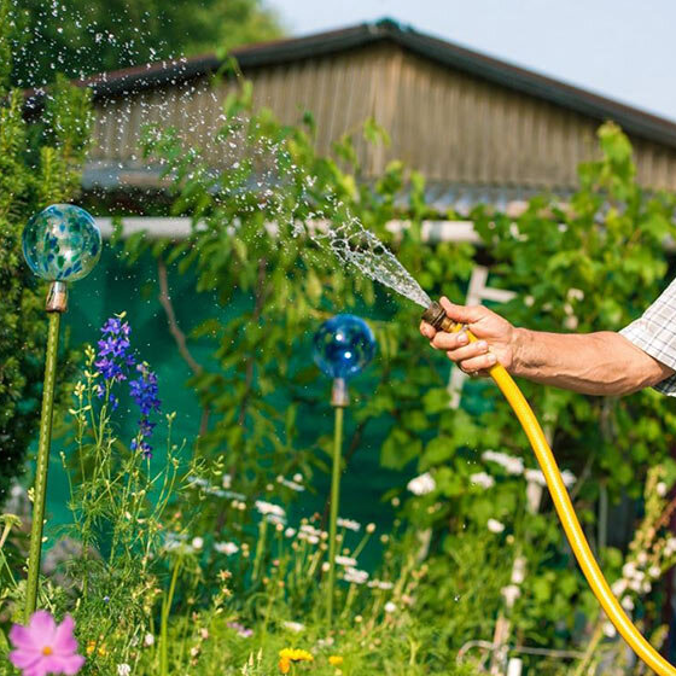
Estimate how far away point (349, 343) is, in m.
4.02
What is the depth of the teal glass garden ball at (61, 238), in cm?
253.9
